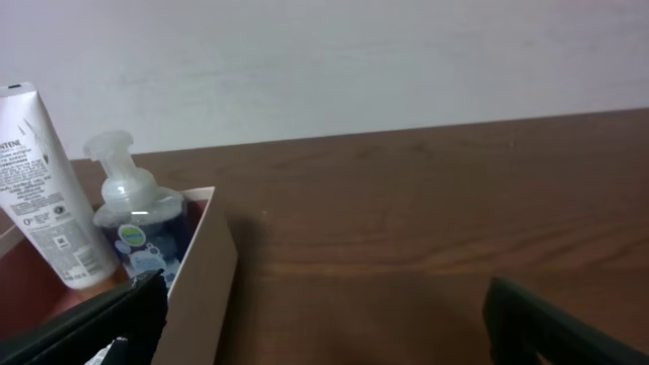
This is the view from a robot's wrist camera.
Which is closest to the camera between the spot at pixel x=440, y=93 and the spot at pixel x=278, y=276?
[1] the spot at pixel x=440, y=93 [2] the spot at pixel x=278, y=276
[2] the spot at pixel x=278, y=276
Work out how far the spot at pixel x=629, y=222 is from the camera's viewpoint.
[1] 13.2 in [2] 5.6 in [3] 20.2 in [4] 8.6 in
[1] 13.2 in
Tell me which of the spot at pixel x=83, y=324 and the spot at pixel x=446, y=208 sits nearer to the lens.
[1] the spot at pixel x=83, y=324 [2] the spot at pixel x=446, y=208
[1] the spot at pixel x=83, y=324
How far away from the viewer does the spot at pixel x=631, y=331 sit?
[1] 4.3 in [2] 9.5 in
[2] 9.5 in
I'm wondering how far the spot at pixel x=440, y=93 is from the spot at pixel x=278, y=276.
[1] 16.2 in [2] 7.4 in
[1] 16.2 in
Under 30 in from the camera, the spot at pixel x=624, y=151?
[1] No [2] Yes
[2] Yes
